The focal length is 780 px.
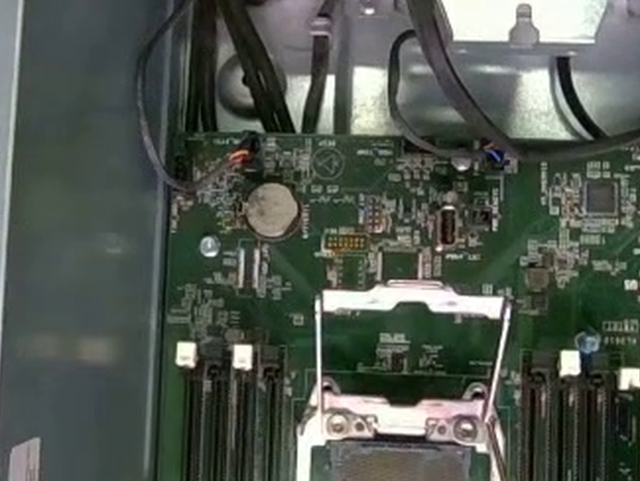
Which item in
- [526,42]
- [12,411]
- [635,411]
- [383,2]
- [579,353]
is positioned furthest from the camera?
[383,2]

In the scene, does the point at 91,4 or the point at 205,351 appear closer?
the point at 91,4

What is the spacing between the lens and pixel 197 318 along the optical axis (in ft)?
0.972

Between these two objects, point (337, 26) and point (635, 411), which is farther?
point (337, 26)

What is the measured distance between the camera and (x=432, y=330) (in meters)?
0.290

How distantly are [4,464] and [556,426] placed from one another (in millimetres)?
189

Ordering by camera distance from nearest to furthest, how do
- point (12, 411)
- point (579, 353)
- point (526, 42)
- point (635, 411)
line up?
point (12, 411)
point (526, 42)
point (635, 411)
point (579, 353)

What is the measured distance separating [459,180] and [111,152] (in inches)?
5.06

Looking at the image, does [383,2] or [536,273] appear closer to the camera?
[536,273]

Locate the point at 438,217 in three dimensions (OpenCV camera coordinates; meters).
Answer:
(0.044, -0.008, 0.291)

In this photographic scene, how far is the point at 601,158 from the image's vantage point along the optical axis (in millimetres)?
291

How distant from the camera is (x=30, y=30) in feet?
0.599

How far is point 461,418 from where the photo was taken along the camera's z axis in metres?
0.278

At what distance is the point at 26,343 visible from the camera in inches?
7.32

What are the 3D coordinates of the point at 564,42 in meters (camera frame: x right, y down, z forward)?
(0.067, -0.055, 0.214)

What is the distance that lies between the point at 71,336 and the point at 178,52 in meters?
0.141

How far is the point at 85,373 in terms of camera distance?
22.5 cm

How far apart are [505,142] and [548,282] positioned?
58 millimetres

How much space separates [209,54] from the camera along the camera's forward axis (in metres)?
0.318

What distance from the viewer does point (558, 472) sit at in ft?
0.918

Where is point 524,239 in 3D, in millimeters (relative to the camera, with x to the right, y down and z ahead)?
(76, 0, 291)

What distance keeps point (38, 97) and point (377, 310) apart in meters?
0.147

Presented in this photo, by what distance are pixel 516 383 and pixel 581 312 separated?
0.117 feet
